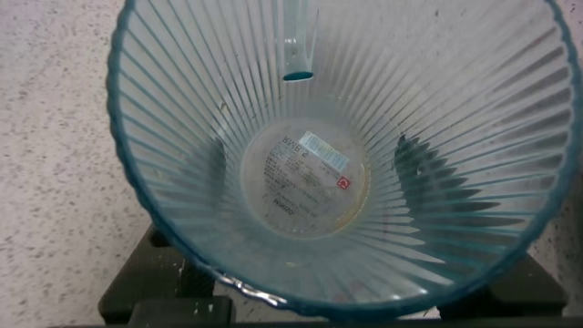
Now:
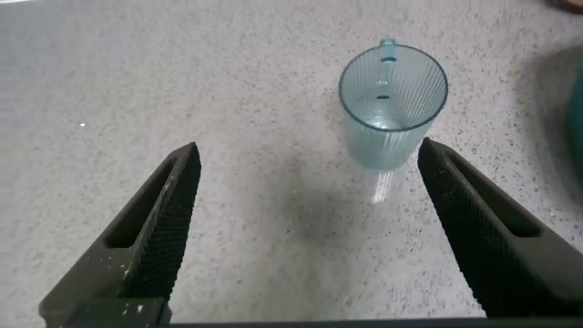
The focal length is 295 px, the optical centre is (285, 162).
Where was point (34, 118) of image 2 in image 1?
out of view
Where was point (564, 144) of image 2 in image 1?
[577, 235]
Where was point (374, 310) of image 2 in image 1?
out of view
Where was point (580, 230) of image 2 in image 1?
out of view
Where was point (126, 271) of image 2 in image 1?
on the gripper
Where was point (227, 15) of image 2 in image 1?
out of view
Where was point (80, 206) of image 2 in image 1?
out of view
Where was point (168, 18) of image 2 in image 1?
out of view
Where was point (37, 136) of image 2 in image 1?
out of view
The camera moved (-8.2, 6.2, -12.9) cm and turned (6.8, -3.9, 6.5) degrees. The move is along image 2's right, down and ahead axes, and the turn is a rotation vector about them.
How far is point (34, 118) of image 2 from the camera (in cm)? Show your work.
Same point in image 1: out of view, so can't triangulate
Depth: about 46.5 cm
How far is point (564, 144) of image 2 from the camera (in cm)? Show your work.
Same point in image 1: (577, 235)
Lens distortion: small
Without the rotation = (577, 235) rotated by (-6.8, 3.9, -6.5) degrees = (640, 242)
Parallax in y = 242 - 144 = 98 px
Pixels from centre = 242 - 162 = 80 px
Depth = (focal length * move down - pixels from centre * move ahead) / parallax = (295 * 6.2 - 80 * (-12.9)) / 98 = (1829 - (-1032)) / 98 = 2861 / 98 = 29.2 cm
